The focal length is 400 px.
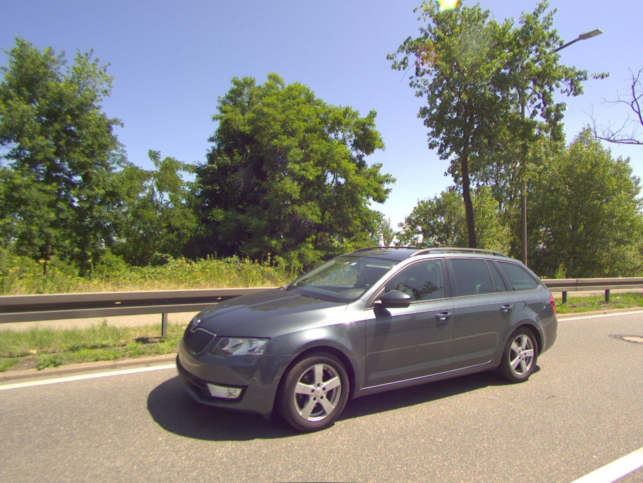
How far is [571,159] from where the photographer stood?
19671mm

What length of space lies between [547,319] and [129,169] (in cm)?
1833

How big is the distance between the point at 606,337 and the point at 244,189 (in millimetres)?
17607

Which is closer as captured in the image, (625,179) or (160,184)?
(160,184)

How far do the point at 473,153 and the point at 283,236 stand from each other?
11.0m

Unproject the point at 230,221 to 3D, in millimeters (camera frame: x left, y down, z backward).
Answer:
(4329, -880, -18765)

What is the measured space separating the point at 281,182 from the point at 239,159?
406cm

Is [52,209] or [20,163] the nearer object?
[52,209]

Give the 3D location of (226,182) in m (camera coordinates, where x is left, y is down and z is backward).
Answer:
(5.14, -3.06, -21.36)

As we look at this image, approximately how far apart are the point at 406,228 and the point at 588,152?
1427 cm

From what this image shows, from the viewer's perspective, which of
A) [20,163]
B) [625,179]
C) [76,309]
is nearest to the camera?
[76,309]

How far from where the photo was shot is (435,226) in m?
27.0

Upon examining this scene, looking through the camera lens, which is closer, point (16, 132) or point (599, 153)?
point (16, 132)

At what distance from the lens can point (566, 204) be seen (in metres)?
20.2

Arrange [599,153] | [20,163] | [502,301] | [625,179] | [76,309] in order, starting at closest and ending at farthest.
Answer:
[502,301], [76,309], [20,163], [599,153], [625,179]

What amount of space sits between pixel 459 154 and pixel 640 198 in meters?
16.3

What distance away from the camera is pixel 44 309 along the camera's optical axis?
184 inches

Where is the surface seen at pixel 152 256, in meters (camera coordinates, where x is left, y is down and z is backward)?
(8.26, 0.68, -19.34)

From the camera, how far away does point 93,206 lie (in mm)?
16145

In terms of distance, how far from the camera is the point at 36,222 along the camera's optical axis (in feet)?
49.1

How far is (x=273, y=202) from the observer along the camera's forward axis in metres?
18.7

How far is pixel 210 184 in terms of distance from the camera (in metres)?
21.1

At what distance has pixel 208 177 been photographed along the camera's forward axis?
2113 cm
